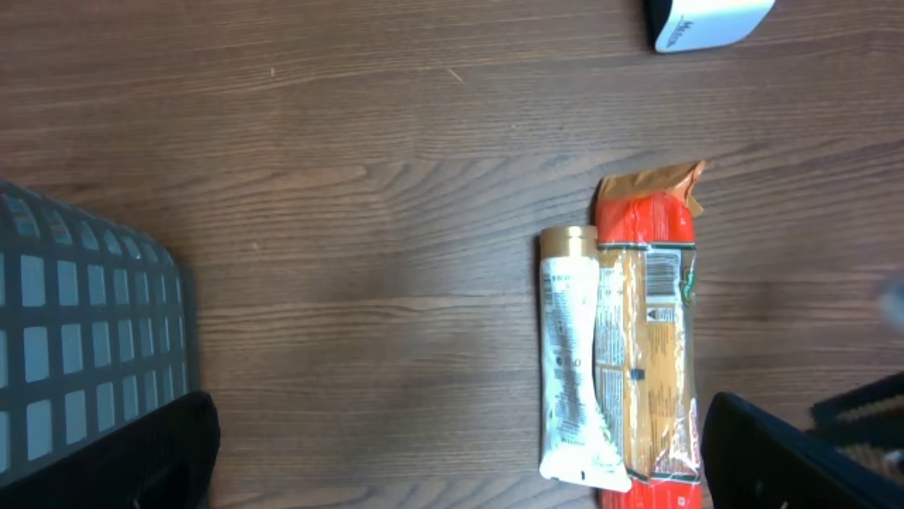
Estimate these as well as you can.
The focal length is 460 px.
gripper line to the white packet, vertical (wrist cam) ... down 23.1 cm
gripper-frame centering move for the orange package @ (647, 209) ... right 15.6 cm and down 5.7 cm
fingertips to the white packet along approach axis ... 18.2 cm
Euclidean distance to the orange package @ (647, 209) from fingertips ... 32.3 cm
